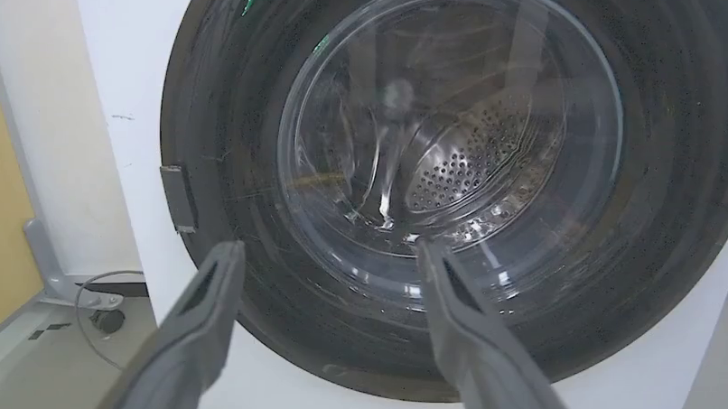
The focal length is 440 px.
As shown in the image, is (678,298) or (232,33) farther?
(678,298)

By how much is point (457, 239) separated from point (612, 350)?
18.7cm

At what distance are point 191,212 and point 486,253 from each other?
30.5cm

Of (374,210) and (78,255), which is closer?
(374,210)

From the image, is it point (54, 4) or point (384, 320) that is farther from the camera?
point (54, 4)

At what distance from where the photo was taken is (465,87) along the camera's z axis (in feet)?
1.370

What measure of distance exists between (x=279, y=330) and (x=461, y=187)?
0.780 ft

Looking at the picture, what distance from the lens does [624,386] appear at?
50.0cm

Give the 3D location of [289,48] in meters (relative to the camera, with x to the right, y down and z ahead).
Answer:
(-0.061, -0.126, 0.358)

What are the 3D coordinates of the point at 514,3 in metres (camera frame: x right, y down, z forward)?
(0.118, -0.159, 0.360)

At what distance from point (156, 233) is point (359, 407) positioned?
0.305 m

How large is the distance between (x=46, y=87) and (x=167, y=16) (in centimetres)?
71.1

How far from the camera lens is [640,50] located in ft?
1.149

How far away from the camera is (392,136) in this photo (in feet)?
1.443

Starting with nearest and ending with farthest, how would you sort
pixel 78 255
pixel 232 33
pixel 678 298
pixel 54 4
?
1. pixel 232 33
2. pixel 678 298
3. pixel 54 4
4. pixel 78 255

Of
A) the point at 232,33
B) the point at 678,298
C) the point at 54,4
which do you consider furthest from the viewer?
the point at 54,4

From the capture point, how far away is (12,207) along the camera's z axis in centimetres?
88.2

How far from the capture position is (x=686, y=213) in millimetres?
385

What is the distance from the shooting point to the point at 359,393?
0.502 meters

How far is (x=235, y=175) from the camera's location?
0.390 metres

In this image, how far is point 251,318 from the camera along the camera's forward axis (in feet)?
1.406

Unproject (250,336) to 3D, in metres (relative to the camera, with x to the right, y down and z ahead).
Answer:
(-0.126, 0.147, 0.475)

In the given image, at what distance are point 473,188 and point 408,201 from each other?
0.224 feet
